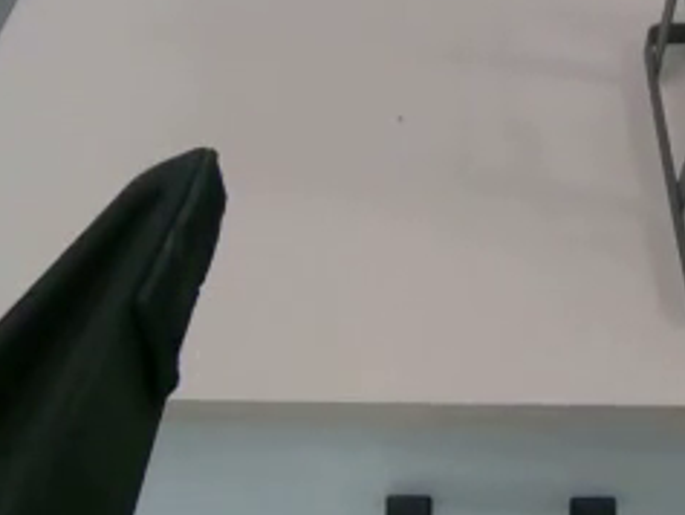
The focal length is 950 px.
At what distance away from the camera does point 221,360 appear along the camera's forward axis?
0.362 meters

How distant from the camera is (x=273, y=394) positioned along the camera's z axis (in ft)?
1.150

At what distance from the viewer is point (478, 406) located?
0.336 metres

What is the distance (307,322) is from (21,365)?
26.8 cm

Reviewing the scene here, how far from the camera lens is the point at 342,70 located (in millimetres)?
442

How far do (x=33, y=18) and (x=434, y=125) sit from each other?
0.211m

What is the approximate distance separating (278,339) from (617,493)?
0.569 ft

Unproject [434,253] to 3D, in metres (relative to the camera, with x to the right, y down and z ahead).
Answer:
(0.038, -0.002, 0.375)

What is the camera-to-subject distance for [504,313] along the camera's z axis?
0.355 metres

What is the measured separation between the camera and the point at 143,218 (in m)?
0.117

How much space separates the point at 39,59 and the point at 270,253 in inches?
6.53

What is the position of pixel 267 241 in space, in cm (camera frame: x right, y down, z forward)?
(-2.8, -0.7, 38.9)

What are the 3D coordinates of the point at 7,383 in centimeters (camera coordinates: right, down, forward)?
(-3.1, 1.2, 9.6)

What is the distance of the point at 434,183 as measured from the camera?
1.297 feet

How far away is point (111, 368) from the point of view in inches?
3.92

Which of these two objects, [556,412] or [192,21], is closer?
[556,412]

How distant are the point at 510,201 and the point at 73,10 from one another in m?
0.245

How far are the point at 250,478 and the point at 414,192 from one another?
0.142 m

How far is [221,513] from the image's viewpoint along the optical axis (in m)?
0.458
